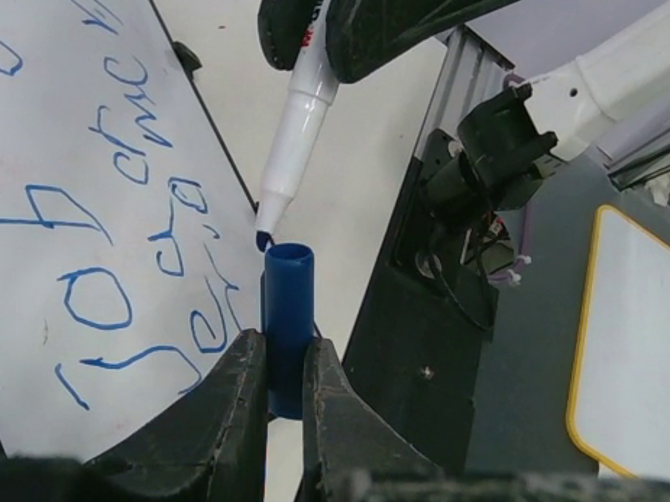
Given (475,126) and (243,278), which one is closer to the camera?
(243,278)

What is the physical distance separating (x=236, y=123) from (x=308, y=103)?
442 millimetres

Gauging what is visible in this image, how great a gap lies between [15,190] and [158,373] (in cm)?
10.1

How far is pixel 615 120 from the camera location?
49.3 centimetres

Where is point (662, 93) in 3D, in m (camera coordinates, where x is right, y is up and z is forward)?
(0.240, 0.115, 0.472)

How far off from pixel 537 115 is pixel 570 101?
2.7 cm

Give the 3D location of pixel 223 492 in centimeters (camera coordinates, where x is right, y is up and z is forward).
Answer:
(-1.4, -3.1, 7.8)

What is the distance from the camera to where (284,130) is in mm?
130

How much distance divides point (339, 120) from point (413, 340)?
0.757 ft

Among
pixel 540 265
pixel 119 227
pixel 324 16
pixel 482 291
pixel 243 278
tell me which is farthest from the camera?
pixel 540 265

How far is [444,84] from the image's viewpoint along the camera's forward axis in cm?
75.6

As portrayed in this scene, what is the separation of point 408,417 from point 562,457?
17.8 cm

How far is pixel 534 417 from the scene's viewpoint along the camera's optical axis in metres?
0.586

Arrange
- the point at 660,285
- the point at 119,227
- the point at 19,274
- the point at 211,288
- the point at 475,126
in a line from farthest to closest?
the point at 660,285, the point at 475,126, the point at 211,288, the point at 119,227, the point at 19,274

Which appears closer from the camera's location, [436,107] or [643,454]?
[643,454]

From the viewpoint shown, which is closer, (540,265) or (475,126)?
(475,126)

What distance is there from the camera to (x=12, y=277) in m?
0.235

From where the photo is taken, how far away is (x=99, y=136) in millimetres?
341

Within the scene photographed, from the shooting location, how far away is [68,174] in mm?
299

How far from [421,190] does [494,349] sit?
17.0 cm

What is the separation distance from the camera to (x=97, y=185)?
12.42 inches

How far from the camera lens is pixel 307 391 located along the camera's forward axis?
11.1cm

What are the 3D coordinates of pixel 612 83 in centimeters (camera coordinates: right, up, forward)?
(20.5, 12.4, 47.5)
